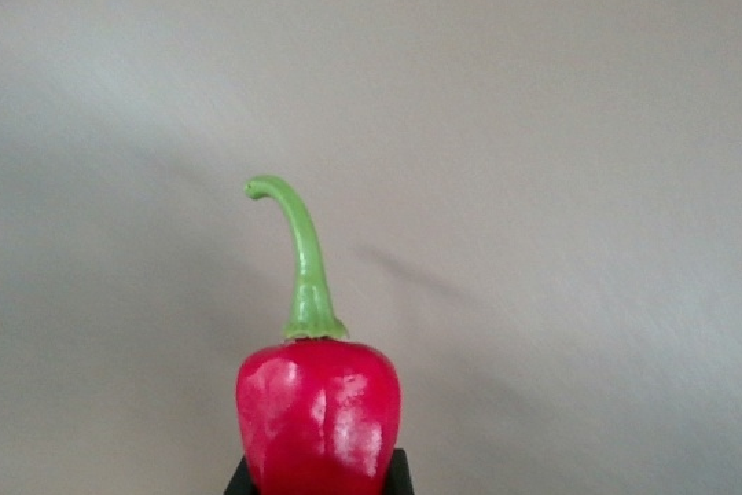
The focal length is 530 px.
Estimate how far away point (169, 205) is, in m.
0.249
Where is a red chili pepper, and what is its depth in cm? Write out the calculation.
Pixel: (319, 436)
Endpoints: (237, 398), (401, 398)
Apparent span = 401 - 237 = 164 px
Physical span ≈ 3.9 cm
Depth = focal length · physical span / apparent span = 530 · 3.9 / 164 = 12.6 cm
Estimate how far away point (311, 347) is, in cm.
12.3
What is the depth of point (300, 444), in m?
0.119
